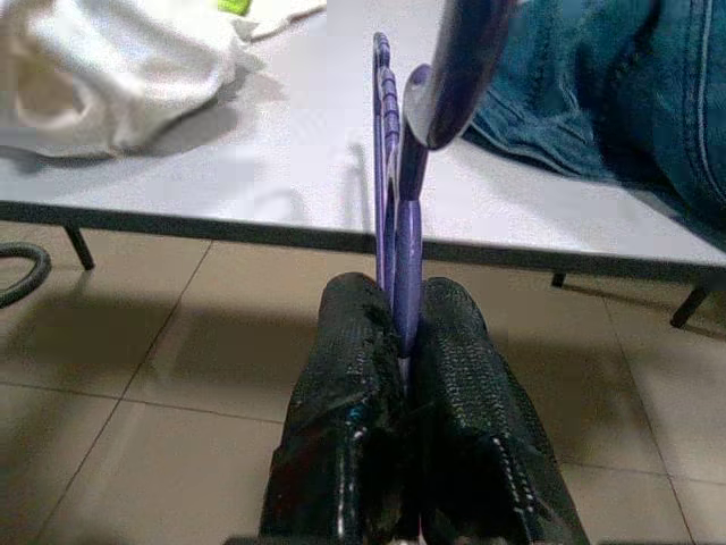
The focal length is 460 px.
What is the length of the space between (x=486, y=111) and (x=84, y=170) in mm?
260

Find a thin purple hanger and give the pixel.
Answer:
(406,227)

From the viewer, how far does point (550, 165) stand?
29.3 centimetres

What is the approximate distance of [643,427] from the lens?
923 mm

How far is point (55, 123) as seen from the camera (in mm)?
247

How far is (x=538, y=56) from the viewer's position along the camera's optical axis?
0.307 metres

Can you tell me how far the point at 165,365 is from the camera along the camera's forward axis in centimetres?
102.6

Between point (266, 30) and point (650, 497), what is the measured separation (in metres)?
0.988

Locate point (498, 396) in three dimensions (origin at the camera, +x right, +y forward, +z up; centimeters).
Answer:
(1.8, 6.0, -1.7)

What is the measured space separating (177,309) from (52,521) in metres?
0.493

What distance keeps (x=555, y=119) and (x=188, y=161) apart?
23.8 centimetres

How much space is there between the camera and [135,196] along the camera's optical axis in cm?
25.9

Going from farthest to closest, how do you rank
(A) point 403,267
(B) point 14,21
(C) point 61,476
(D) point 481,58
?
(C) point 61,476, (B) point 14,21, (A) point 403,267, (D) point 481,58

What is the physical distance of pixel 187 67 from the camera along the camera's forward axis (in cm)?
28.1

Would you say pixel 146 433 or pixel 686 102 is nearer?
pixel 686 102

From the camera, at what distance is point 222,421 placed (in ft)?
3.024

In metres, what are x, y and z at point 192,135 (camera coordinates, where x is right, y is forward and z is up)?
(-0.119, 0.315, 0.090)

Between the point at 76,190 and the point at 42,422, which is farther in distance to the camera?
the point at 42,422
